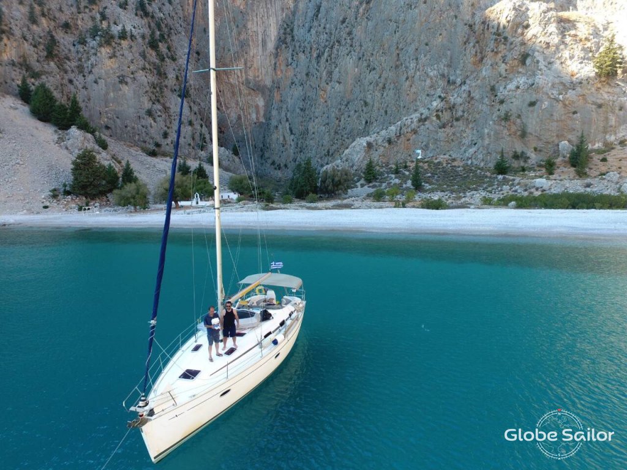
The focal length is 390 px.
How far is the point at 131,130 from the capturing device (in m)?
78.8

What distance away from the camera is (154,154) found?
255 ft

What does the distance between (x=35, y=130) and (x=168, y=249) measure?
47312mm

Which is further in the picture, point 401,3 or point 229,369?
point 401,3

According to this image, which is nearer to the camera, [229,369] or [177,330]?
[229,369]

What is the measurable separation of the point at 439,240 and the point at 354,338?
69.5ft

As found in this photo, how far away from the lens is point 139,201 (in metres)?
52.8

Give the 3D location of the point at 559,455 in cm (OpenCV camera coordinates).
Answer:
(560, 500, 884)

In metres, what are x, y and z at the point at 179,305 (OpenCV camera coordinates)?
(-6.55, 3.42, 18.98)

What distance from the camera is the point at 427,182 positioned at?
55.7 metres

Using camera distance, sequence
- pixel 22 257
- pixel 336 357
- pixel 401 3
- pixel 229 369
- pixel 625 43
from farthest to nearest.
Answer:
pixel 401 3
pixel 625 43
pixel 22 257
pixel 336 357
pixel 229 369

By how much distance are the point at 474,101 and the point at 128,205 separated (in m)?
53.8

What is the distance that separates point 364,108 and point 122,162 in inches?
1777

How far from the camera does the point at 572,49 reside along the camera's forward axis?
56.0 m

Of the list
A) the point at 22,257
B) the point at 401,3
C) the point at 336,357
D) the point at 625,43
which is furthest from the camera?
the point at 401,3

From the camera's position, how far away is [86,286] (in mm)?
22094

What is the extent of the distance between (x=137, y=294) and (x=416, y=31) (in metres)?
67.3

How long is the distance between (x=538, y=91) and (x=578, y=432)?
58867 millimetres

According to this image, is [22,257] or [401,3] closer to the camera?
[22,257]

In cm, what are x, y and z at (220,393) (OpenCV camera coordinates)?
(-224, 384, 942)

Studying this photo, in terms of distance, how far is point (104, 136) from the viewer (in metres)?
74.4

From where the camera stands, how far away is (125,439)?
9.41 m

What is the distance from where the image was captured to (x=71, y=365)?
12930 millimetres
